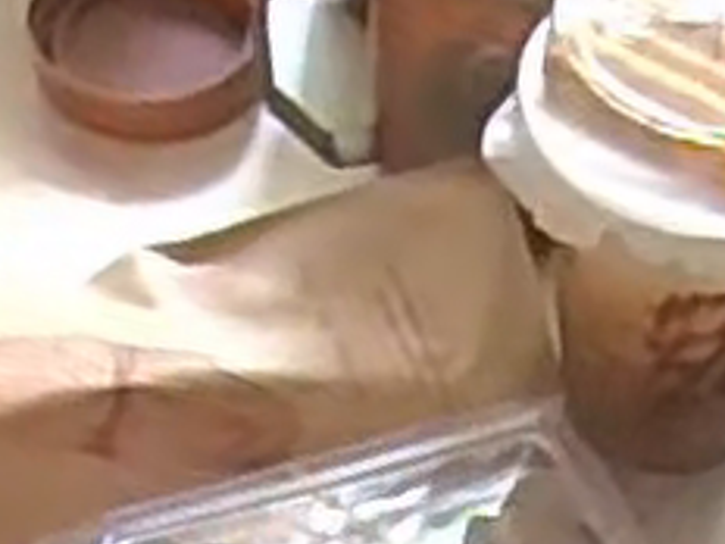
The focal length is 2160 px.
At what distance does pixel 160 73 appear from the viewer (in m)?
0.698

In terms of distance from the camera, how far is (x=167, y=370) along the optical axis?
1.862ft

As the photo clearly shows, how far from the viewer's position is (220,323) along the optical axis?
58.4 centimetres

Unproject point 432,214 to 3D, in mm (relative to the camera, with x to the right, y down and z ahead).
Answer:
(20, -17, 624)

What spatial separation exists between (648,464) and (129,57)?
22.0 cm

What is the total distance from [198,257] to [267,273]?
20 mm

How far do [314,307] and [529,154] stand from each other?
9.5cm

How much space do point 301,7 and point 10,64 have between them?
0.092m

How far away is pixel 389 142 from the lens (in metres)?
0.648

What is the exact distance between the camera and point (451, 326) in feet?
1.944

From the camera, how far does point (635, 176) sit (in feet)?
1.674

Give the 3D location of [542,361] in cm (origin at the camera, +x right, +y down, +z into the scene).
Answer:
(4.9, 2.4, 59.1)

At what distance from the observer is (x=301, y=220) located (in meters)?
0.623

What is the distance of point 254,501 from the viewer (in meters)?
0.541

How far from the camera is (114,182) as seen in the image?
2.196ft

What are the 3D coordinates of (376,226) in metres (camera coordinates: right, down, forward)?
(0.004, -0.013, 0.620)

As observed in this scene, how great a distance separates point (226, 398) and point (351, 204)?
0.281 ft

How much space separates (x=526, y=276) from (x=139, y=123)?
144 mm
